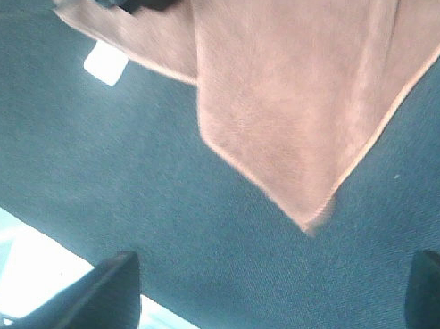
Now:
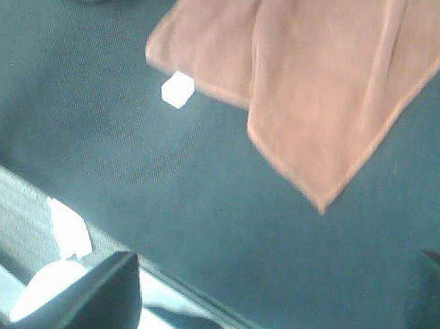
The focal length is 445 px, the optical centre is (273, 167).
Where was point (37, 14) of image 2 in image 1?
out of view
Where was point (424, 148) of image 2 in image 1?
[435, 150]
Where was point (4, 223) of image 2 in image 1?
out of view
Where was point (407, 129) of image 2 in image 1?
[414, 124]
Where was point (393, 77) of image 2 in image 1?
[396, 49]
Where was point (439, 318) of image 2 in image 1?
on the gripper
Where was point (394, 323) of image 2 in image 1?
out of view
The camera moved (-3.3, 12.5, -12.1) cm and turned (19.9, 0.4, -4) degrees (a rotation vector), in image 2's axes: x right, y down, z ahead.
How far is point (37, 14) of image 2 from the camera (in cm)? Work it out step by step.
Match in image 1: out of view, so can't triangulate
Depth by eye ≈ 55.7 cm
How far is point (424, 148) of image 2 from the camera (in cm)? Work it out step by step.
Match in image 1: (435, 150)
Lens distortion: small
Without the rotation = (435, 150) rotated by (-19.9, -0.4, 4) degrees = (435, 321)
Shift in y = 321 − 148 = 173 px
Pixels from centre = 321 − 167 = 154 px
Depth = (focal length × move down − pixels from centre × move ahead) / shift = (445 × 12.5 − 154 × (-12.1)) / 173 = (5562.5 − (-1863.4)) / 173 = 7425.9 / 173 = 42.9 cm
